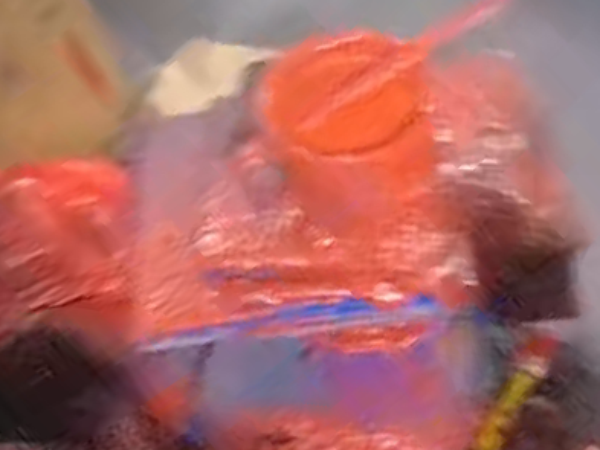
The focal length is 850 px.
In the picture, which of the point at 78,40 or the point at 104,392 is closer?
the point at 104,392

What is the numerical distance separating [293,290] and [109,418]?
1.071 feet

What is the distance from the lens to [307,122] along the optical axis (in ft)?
2.366

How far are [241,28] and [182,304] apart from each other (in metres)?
1.267

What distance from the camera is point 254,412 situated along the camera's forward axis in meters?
0.930

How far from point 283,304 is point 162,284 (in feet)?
0.364

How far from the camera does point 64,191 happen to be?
895 millimetres

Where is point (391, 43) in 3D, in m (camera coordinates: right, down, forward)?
(0.078, -0.152, 0.715)

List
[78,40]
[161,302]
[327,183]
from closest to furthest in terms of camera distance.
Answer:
1. [327,183]
2. [161,302]
3. [78,40]

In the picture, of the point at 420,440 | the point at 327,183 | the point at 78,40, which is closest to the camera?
the point at 327,183

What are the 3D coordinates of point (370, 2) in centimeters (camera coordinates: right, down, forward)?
(15.5, -48.0, 185.8)

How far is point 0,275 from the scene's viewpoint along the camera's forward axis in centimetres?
88.5

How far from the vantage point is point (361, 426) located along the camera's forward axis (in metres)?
0.895

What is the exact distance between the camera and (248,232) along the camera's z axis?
2.429 feet

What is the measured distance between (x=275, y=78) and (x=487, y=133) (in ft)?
0.628

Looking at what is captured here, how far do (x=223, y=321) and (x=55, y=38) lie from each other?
0.634m

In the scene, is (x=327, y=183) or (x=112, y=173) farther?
(x=112, y=173)

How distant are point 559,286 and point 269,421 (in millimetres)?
367

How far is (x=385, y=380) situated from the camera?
87.8cm

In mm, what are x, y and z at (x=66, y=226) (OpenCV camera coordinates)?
(-227, 3, 896)

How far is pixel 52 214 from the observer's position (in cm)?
88.7

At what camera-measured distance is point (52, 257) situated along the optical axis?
0.893 metres

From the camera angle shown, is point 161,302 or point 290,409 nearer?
point 161,302
